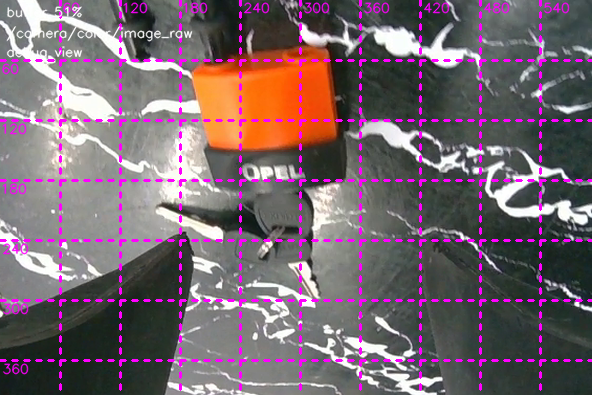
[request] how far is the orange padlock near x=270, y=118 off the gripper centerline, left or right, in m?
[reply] left by 0.004 m
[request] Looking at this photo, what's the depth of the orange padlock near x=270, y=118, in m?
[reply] 0.136 m
